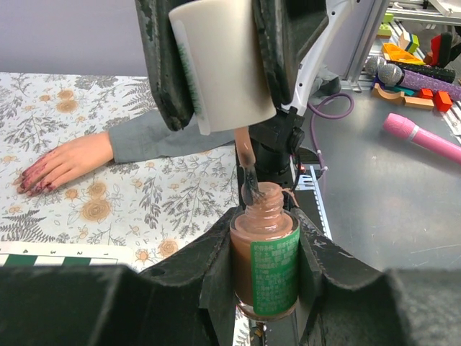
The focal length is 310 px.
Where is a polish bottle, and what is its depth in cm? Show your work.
Location: (263, 226)
Edge pixels: (265, 182), (265, 321)
Span in pixels = 321 - 182 = 139 px
Physical span ≈ 4.7 cm
Distance from the camera = focal length · physical span / span in pixels = 310 · 4.7 / 139 = 10.5 cm
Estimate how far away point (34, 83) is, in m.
0.672
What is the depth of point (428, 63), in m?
0.905
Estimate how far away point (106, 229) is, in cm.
48.3
